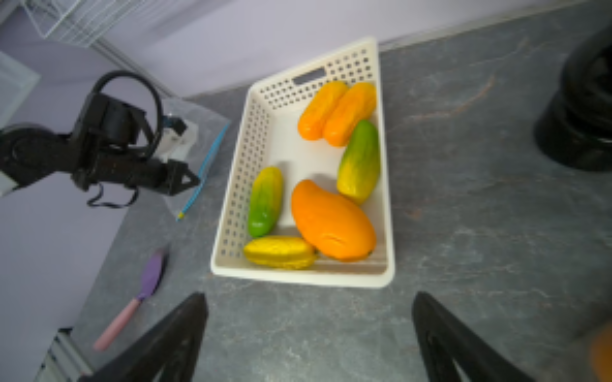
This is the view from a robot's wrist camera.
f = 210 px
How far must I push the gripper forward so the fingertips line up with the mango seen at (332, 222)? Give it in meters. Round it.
0.16 meters.
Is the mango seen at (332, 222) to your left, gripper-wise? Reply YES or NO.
NO.
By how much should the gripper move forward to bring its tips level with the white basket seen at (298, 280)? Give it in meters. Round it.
0.11 meters.
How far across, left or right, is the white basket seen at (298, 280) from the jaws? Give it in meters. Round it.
Left 0.01 meters.
